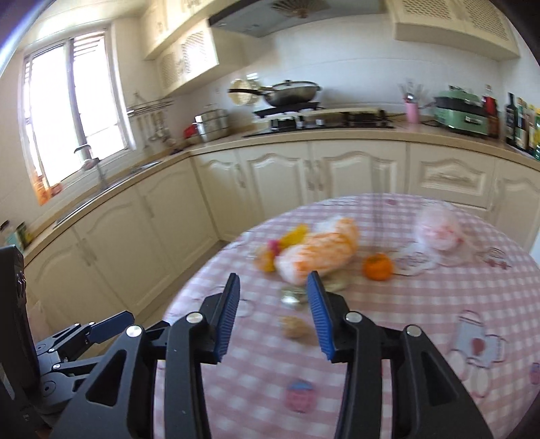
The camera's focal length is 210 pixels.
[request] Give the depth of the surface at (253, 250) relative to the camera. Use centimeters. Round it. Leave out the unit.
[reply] 31
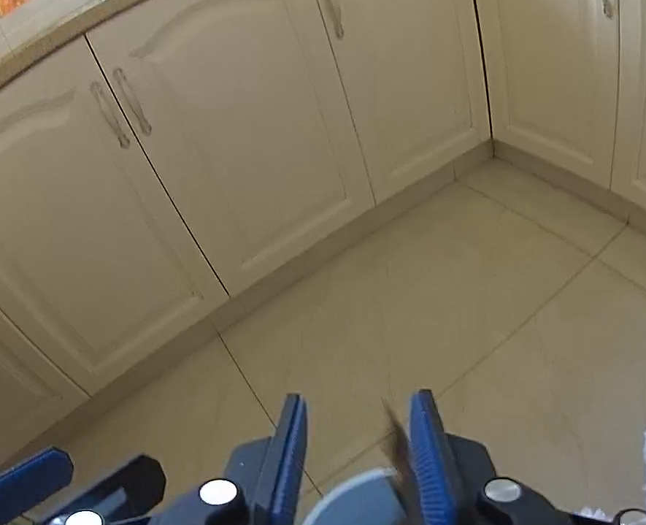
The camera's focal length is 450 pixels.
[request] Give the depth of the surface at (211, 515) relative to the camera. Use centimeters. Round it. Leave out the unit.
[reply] 7
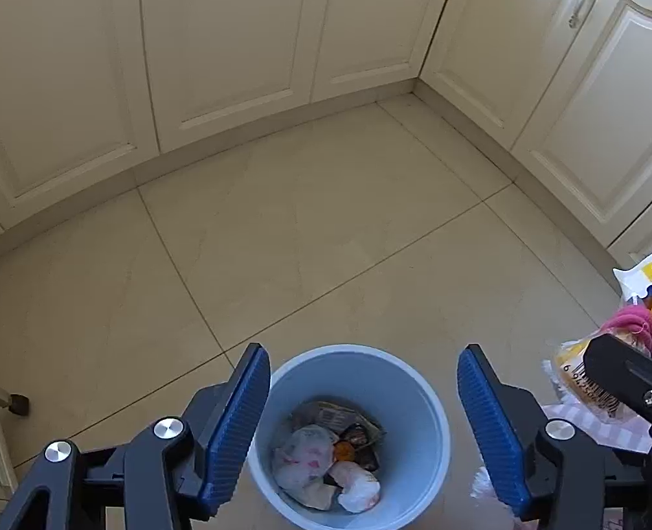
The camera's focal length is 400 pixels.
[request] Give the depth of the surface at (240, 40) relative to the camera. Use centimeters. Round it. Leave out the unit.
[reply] 73
